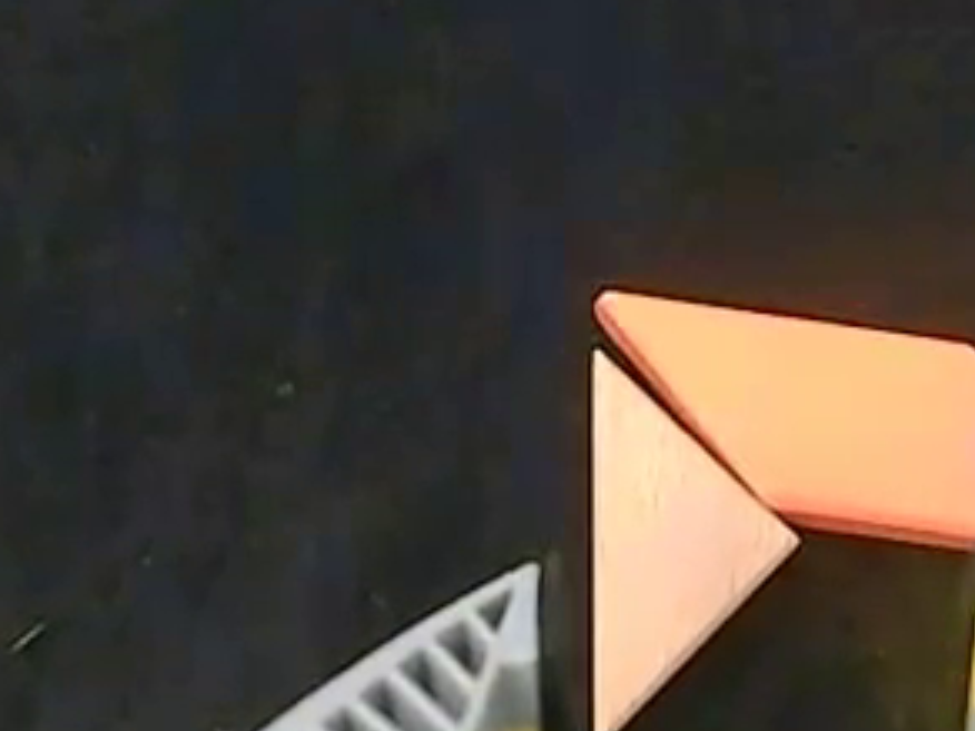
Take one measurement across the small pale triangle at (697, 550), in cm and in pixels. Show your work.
Actual size ≈ 2.4 cm
Edges: (592, 550), (793, 550)
Apparent size = 793 - 592 = 201 px
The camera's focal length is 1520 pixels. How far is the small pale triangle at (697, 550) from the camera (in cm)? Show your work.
Distance from the camera = focal length * actual size / apparent size = 1520 * 2.4 / 201 = 18.1 cm
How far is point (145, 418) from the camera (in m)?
0.187
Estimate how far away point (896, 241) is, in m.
0.204
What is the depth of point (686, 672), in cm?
18.1
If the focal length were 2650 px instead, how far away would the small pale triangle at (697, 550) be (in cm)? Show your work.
Distance from the camera = focal length * actual size / apparent size = 2650 * 2.4 / 201 = 31.6 cm
